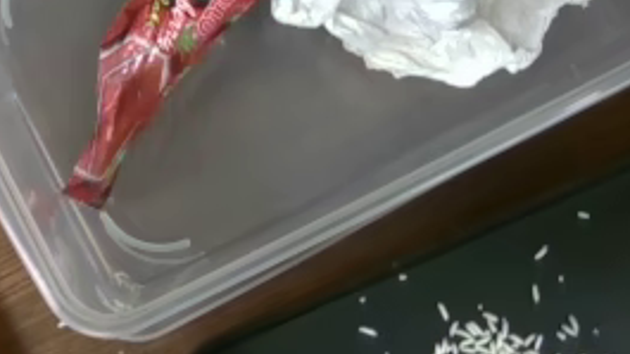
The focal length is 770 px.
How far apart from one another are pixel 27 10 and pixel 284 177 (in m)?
0.131

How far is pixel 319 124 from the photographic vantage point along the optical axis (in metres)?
0.333

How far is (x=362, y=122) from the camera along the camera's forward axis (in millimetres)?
337

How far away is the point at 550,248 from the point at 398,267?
0.063 metres

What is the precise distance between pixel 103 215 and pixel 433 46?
14.9 centimetres

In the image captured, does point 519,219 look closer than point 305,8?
No

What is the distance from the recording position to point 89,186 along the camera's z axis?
297 millimetres

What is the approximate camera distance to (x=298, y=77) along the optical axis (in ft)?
1.097

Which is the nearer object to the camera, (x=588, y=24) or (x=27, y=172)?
(x=27, y=172)

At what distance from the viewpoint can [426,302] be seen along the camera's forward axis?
329mm

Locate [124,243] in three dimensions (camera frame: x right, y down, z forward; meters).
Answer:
(-0.078, 0.028, 0.310)

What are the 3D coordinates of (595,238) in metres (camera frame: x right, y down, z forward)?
(0.110, 0.025, 0.346)

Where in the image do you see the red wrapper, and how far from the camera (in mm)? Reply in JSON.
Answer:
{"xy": [169, 22], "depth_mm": 307}

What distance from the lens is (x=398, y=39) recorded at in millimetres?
317

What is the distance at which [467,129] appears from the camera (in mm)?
342

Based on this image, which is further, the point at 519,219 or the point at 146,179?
the point at 519,219

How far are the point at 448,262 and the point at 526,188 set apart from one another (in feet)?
0.151

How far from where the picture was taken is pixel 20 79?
1.017ft
